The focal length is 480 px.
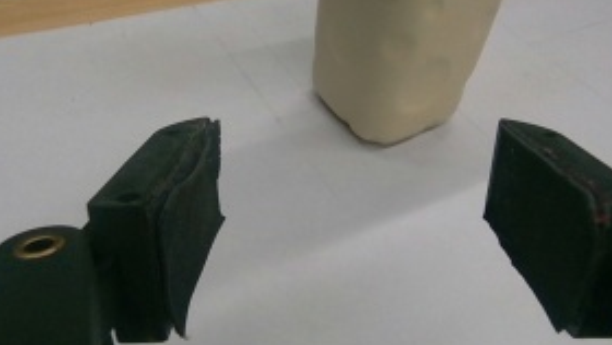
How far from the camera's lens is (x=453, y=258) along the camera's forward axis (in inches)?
9.74

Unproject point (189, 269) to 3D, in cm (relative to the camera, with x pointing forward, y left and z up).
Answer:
(9.0, 2.2, -1.8)

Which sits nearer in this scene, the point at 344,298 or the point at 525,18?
the point at 344,298

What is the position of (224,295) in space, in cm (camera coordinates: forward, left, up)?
(22.4, 3.8, -5.8)

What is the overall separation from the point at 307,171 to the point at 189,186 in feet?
0.638

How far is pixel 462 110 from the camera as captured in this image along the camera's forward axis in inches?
13.11

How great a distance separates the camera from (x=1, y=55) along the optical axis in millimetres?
329

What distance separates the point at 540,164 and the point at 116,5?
416 mm

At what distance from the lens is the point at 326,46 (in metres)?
0.284

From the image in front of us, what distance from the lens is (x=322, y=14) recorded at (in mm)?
274

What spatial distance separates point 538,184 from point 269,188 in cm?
19.2

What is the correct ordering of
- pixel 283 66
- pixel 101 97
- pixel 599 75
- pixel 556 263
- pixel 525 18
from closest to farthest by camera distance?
pixel 556 263
pixel 101 97
pixel 283 66
pixel 599 75
pixel 525 18

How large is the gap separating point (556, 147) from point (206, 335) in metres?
0.169

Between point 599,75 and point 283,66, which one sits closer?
point 283,66

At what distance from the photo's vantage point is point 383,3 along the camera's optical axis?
229 millimetres

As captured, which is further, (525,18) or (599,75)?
(525,18)

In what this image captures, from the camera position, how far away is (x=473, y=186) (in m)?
0.284

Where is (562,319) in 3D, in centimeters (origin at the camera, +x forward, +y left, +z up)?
(8.3, -4.7, -2.7)

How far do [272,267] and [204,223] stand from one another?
143mm

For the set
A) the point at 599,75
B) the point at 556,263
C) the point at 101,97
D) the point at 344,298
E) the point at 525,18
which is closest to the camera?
the point at 556,263

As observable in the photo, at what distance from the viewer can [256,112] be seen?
31.2 cm

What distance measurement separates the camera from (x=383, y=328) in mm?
219
